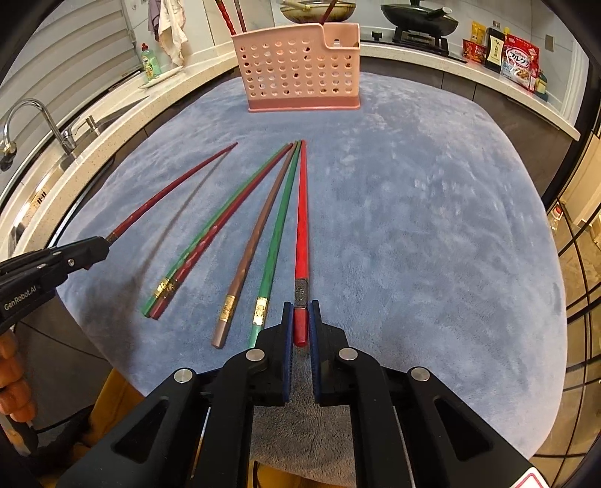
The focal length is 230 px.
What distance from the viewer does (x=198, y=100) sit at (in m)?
0.434

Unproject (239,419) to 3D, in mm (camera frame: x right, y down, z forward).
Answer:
(-17, 45, 49)

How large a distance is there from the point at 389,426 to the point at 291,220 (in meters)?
0.174

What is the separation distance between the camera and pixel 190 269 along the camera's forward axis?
0.600ft

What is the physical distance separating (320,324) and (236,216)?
0.143m

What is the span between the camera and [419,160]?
23.0 cm

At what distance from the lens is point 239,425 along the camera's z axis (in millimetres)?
47

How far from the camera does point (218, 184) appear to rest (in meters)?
0.238

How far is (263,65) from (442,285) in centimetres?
35.9

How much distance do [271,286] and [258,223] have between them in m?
0.059

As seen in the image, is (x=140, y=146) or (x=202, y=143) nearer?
(x=202, y=143)

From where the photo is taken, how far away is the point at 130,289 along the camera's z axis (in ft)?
0.585

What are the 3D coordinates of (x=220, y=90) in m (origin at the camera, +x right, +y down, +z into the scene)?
(-0.202, -0.401, 0.449)

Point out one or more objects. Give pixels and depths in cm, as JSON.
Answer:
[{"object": "bright red chopstick", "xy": [302, 233], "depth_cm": 18.2}]

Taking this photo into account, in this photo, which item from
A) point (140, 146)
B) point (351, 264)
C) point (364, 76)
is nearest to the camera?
point (351, 264)

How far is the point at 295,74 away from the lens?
27.2 centimetres

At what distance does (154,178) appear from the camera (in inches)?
10.47

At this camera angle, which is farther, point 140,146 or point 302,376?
point 140,146
